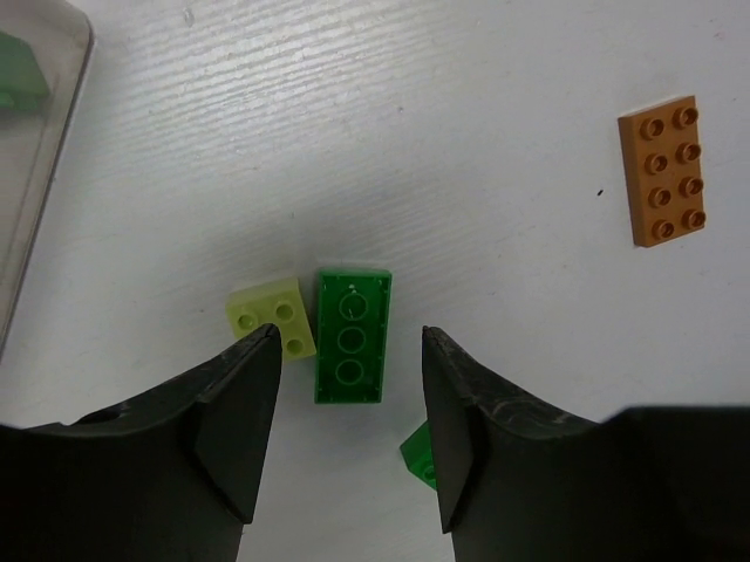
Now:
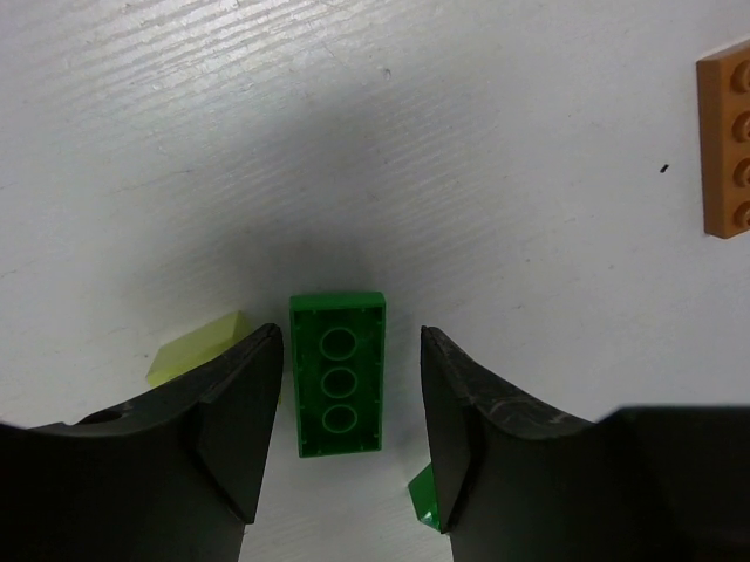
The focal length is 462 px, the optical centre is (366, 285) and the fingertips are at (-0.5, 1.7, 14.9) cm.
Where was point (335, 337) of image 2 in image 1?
[351, 301]
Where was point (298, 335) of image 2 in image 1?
[323, 295]
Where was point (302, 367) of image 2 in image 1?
[325, 322]
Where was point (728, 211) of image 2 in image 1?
[647, 226]
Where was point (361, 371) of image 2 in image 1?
[369, 332]
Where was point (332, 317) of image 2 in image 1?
[350, 284]
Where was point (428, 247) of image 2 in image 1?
[424, 239]
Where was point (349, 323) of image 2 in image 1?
[363, 290]
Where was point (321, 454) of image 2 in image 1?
[332, 402]
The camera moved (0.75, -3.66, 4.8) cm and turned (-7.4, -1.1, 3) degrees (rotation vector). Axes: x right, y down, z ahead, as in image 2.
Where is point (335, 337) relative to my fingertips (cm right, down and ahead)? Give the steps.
Match in image 1: (351, 301)
Lens distortion: small
Corrected for the turn = (351, 301) rotated by (7.4, 1.1, -3) degrees = (359, 242)
Parallax in y = 242 − 337 = -95 px
Pixels from centre = 242 − 285 = -43 px
Depth = (focal length × move down − pixels from centre × move ahead) ÷ parallax = (462 × (-3.66) − (-43) × 4.8) ÷ (-95) = (-1690.92 − (-206.4)) ÷ (-95) = -1484.52 ÷ (-95) = 15.6 cm
Right of the camera = (x − centre x) × depth ÷ focal length = (335 − 366) × 15.6 ÷ 462 = -1.0 cm
Down from the camera = (y − centre y) × depth ÷ focal length = (337 − 285) × 15.6 ÷ 462 = 1.8 cm
From the fingertips = (right, down, depth) − fingertips = (-1.0, 1.8, 15.6) − (-0.5, 1.7, 14.9) = (-0.5, 0.1, 0.7) cm
Between the fingers? yes
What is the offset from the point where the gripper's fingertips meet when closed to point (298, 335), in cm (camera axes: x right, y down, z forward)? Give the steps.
Match in image 1: (323, 295)
Lens distortion: small
Corrected for the turn = (323, 295) rotated by (7.4, 1.1, -3) degrees = (331, 237)
Parallax in y = 237 − 335 = -98 px
Pixels from centre = 237 − 285 = -48 px
Depth = (focal length × move down − pixels from centre × move ahead) ÷ parallax = (462 × (-3.66) − (-48) × 4.8) ÷ (-98) = (-1690.92 − (-230.4)) ÷ (-98) = -1460.52 ÷ (-98) = 14.9 cm
Right of the camera = (x − centre x) × depth ÷ focal length = (298 − 366) × 14.9 ÷ 462 = -2.2 cm
Down from the camera = (y − centre y) × depth ÷ focal length = (335 − 285) × 14.9 ÷ 462 = 1.6 cm
From the fingertips = (right, down, depth) − fingertips = (-2.2, 1.6, 14.9) − (-0.5, 1.7, 14.9) = (-1.7, -0.1, 0.0) cm
Between the fingers? yes
